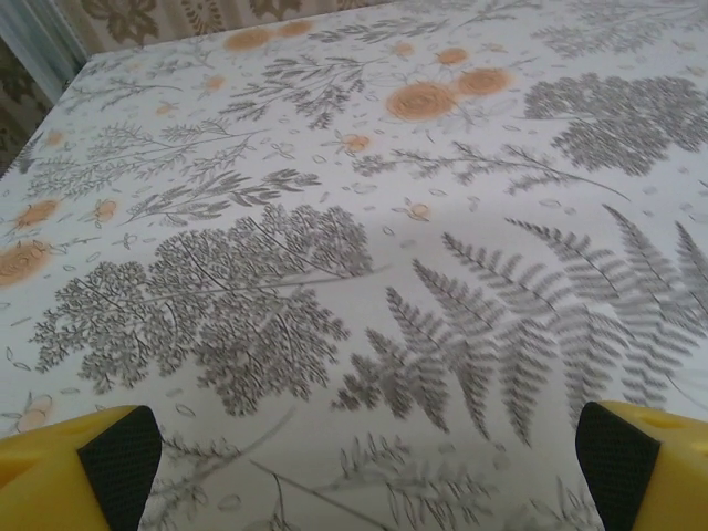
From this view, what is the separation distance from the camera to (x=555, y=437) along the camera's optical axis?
0.446 ft

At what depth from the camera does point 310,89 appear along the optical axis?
29.1 cm

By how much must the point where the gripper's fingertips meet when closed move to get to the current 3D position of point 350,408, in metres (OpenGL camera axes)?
(-0.004, -0.016, -0.058)

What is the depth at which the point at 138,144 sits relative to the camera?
0.926 feet

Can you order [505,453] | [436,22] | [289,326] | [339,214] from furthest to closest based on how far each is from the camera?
[436,22]
[339,214]
[289,326]
[505,453]

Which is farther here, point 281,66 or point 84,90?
point 84,90

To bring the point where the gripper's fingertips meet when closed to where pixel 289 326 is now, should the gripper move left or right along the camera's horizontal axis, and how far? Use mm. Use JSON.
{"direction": "left", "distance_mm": 30}

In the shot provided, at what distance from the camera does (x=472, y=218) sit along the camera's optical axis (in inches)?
7.79

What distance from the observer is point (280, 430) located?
0.150 m

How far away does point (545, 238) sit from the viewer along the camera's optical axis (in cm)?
18.5

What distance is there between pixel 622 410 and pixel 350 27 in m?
0.345

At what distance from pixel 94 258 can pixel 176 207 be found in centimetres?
4.8

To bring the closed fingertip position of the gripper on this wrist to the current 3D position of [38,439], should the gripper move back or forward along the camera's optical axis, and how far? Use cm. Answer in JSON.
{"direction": "back", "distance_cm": 2.0}

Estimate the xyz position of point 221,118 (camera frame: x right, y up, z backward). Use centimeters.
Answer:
(-9.0, 9.8, -28.5)

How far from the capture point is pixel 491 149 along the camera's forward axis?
0.226 m

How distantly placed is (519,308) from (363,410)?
0.071m

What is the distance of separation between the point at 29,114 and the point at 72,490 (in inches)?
17.09

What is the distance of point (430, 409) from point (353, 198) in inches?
4.45

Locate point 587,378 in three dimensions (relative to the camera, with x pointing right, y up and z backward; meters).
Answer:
(0.078, -0.038, -0.145)

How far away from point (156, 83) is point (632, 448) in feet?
1.221

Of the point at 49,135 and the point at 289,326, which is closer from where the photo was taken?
the point at 289,326

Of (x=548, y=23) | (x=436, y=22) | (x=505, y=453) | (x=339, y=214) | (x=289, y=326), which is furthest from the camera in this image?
(x=436, y=22)

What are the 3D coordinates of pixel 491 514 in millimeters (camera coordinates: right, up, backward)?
(39, -73, -126)

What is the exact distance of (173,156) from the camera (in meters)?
0.267

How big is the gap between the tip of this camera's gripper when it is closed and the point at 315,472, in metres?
0.059

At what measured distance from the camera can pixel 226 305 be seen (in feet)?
0.618
